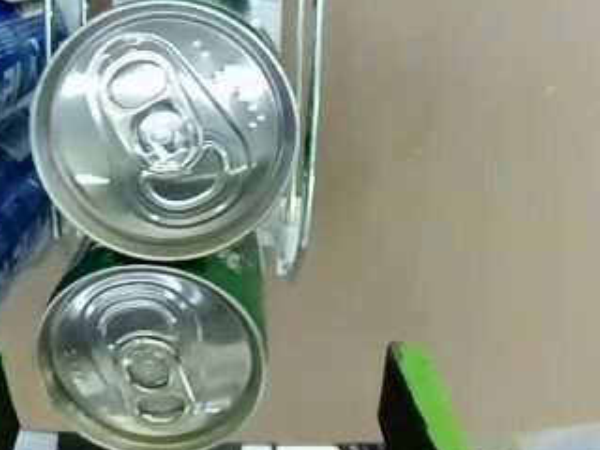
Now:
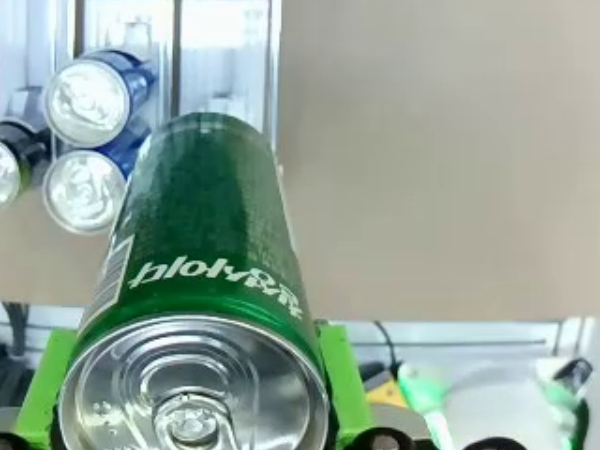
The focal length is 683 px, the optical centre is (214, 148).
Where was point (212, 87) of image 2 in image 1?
hidden
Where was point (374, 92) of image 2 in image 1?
[481, 57]
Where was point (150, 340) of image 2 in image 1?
moved
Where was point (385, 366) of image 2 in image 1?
hidden
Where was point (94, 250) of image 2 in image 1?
out of view
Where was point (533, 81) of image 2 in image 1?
out of view
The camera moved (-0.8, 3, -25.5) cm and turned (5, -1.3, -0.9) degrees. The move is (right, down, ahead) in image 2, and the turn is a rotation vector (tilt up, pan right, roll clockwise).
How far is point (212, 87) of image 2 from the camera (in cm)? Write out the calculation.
Same point in image 1: hidden, so can't triangulate
Depth ≈ 51.5 cm
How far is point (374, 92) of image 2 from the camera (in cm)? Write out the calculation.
Same point in image 1: (481, 57)
Lens distortion: too large to triangulate
Depth ≈ 51.7 cm
